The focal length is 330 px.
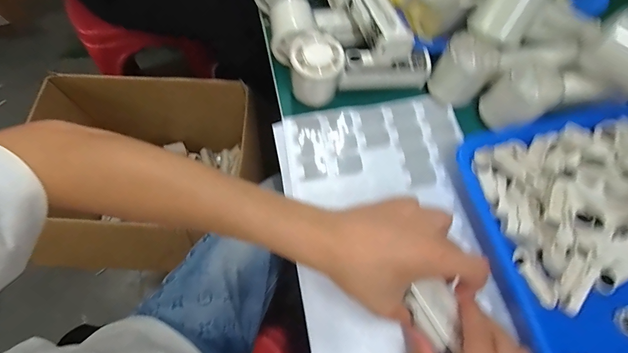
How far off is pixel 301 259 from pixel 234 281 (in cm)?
29.1

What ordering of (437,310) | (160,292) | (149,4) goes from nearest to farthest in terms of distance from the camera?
(437,310) → (160,292) → (149,4)

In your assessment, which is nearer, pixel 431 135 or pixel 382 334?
pixel 382 334

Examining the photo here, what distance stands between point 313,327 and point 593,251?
261 millimetres

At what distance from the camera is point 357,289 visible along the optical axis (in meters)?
0.242

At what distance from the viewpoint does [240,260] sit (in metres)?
0.510

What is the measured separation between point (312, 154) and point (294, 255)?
0.144m

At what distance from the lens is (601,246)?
0.998 feet

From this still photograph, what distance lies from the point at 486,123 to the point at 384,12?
165mm

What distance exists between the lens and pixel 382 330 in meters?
0.301

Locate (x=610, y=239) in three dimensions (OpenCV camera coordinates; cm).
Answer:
(26.9, 5.7, 30.6)

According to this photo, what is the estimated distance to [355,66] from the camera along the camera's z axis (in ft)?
1.183

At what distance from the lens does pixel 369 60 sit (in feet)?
1.177

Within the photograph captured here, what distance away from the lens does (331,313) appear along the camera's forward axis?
12.22 inches

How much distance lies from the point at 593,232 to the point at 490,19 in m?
0.229

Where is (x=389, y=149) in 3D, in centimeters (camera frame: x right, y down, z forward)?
(8.3, -3.0, 36.6)

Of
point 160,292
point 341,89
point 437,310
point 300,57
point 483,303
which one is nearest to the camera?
point 437,310

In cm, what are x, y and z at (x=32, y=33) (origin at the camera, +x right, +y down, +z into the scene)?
(-128.8, -65.4, 147.6)

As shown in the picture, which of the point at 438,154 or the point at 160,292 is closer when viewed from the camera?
the point at 438,154

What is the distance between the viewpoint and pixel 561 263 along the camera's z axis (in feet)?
0.978

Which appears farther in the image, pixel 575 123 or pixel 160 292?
pixel 160 292

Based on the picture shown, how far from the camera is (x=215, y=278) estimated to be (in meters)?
0.491

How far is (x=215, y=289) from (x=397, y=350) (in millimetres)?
293
